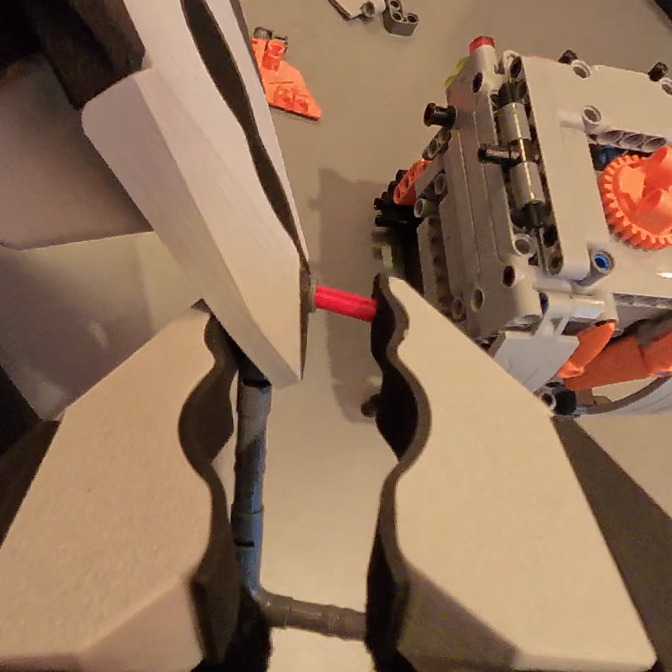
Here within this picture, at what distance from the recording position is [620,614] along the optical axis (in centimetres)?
6.8

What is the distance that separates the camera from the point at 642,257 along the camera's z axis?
187mm

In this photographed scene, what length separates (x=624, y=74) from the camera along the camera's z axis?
0.201 m

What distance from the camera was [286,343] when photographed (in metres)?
0.127

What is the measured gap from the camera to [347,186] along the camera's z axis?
0.284 meters

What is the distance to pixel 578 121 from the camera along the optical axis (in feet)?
0.615

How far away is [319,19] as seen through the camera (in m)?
0.312
